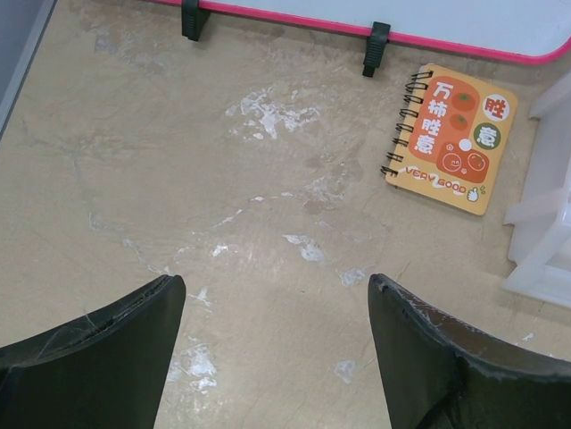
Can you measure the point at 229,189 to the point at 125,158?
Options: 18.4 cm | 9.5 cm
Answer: 9.5 cm
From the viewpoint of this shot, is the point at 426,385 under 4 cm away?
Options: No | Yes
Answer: No
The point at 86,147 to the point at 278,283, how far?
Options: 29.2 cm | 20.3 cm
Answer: 20.3 cm
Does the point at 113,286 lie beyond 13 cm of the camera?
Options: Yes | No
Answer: Yes
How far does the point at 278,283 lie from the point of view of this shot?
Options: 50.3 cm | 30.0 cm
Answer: 30.0 cm
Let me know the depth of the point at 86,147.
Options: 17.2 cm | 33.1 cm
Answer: 33.1 cm
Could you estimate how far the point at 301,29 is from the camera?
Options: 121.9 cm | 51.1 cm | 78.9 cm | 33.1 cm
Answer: 33.1 cm
